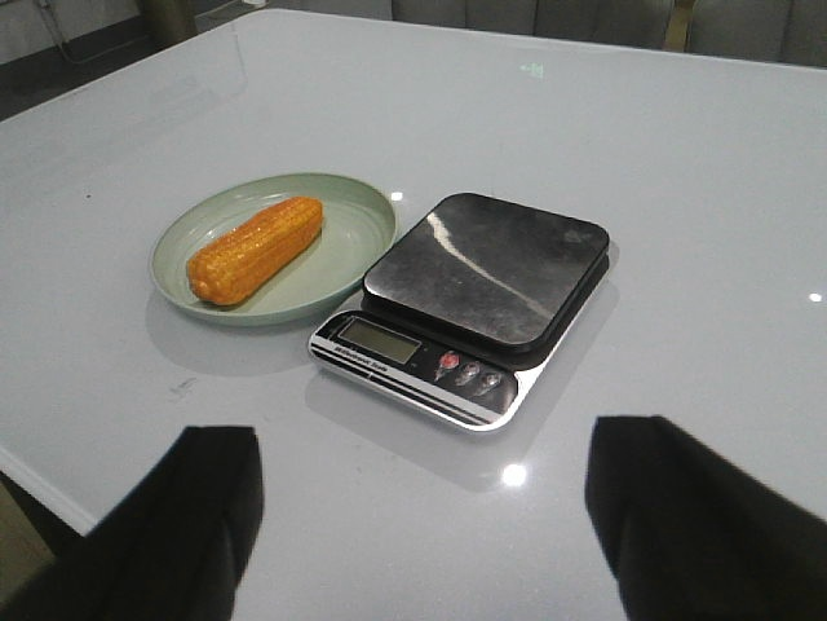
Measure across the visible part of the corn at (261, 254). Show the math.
Actual size: about 4.5 cm
Opposite edges: (242, 224), (274, 274)
Apparent size = sqrt((274 - 242)^2 + (274 - 224)^2) = 59 px
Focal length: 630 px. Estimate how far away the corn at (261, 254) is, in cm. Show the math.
Depth = focal length * actual size / apparent size = 630 * 4.5 / 59 = 48.1 cm
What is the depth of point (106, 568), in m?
0.075
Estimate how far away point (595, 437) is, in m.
0.111
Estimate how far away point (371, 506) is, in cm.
34.7
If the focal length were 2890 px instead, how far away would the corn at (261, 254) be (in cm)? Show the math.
Depth = focal length * actual size / apparent size = 2890 * 4.5 / 59 = 220.4 cm
